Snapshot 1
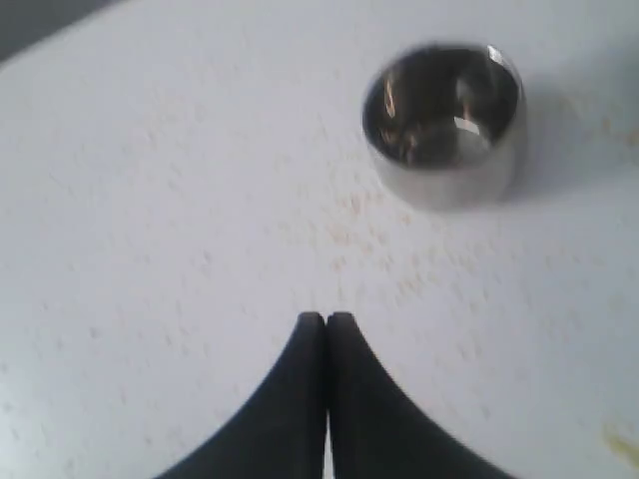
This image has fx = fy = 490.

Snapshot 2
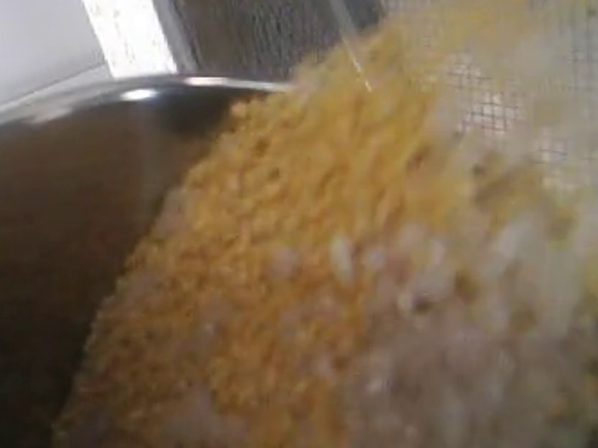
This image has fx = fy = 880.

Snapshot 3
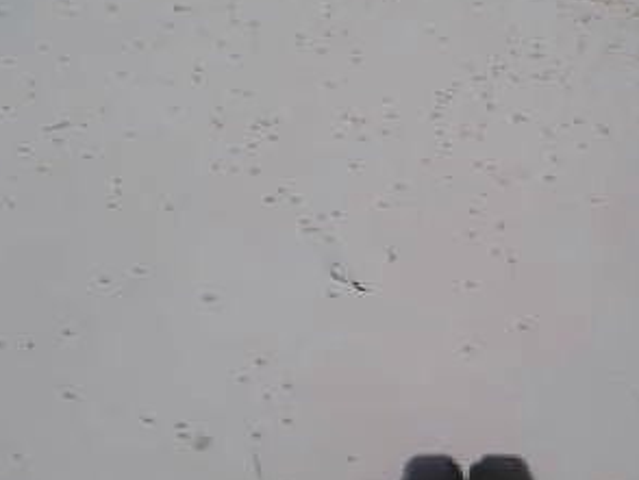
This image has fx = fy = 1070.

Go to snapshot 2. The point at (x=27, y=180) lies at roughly 10.3 centimetres from the camera.
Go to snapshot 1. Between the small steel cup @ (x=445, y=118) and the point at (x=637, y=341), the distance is 14.4 centimetres.
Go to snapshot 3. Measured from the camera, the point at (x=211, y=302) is 32.7 centimetres away.
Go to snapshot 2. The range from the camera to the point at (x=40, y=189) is 10.5 centimetres.
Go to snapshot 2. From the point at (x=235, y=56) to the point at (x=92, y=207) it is 8.2 centimetres.
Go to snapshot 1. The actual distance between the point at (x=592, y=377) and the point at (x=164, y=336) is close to 23.3 centimetres.
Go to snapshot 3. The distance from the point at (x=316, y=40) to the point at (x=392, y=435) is 19.6 centimetres.
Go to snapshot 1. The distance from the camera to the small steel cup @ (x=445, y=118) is 27.9 centimetres.
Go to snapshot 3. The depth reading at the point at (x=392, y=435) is 28.4 centimetres.
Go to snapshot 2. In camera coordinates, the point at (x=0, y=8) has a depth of 72.9 centimetres.
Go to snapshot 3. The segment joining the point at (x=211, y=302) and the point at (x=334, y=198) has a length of 5.7 centimetres.
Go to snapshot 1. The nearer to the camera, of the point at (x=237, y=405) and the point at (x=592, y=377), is the point at (x=592, y=377).
